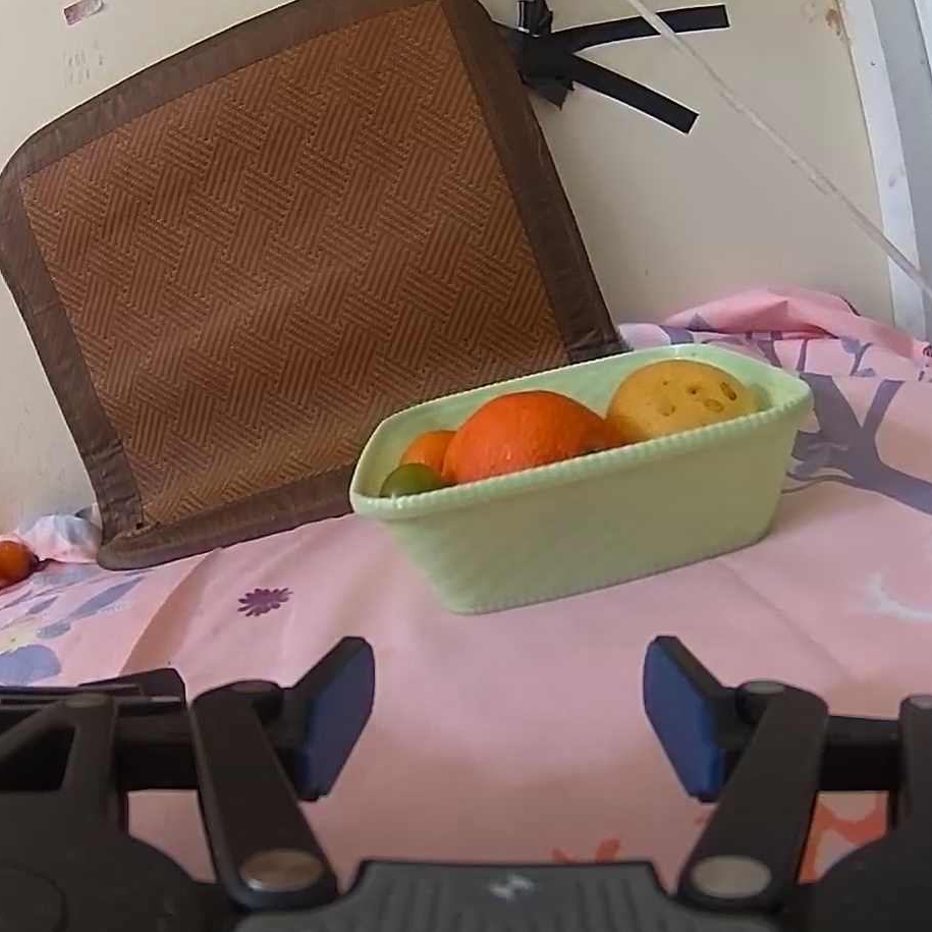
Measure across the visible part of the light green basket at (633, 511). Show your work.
Real span ≈ 14.2 cm
Edges: (384, 525), (797, 424)
Span in pixels = √((797 - 384)² + (525 - 424)²) = 425 px
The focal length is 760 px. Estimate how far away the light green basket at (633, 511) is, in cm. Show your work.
Distance from the camera = focal length · real span / span in pixels = 760 · 14.2 / 425 = 25.4 cm
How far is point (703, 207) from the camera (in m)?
0.507
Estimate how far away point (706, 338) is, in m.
0.480
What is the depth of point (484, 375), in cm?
50.2
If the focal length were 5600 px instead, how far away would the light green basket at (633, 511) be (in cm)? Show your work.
Distance from the camera = focal length · real span / span in pixels = 5600 · 14.2 / 425 = 187.1 cm
